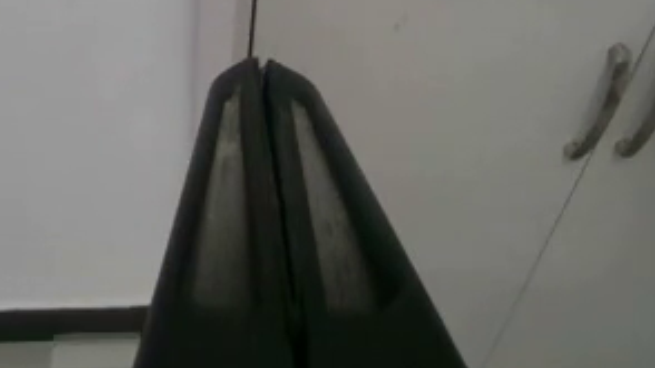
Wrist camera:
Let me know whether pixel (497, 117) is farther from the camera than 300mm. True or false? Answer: true
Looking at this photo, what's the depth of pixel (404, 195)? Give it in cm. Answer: 47.2cm
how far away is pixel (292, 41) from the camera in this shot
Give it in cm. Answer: 36.2cm
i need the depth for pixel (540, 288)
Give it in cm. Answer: 58.7cm
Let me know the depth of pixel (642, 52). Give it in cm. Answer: 43.5cm
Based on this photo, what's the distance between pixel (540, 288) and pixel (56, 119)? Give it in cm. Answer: 44.7cm
